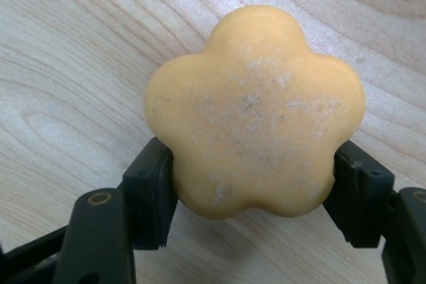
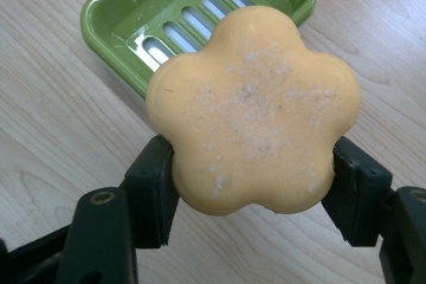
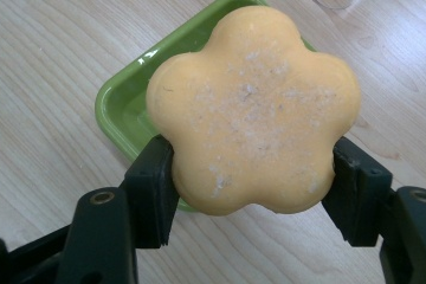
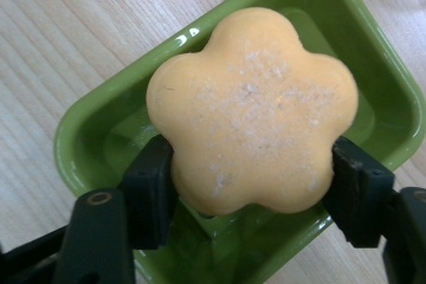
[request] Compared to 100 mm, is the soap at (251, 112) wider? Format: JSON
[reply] {"answer": false}
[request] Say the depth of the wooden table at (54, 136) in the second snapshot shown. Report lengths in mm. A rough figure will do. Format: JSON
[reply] {"answer_mm": 162}
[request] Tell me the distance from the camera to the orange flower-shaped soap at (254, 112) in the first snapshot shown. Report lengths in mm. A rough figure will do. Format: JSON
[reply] {"answer_mm": 68}
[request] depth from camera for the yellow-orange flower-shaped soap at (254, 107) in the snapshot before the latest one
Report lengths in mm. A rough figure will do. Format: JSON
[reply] {"answer_mm": 70}
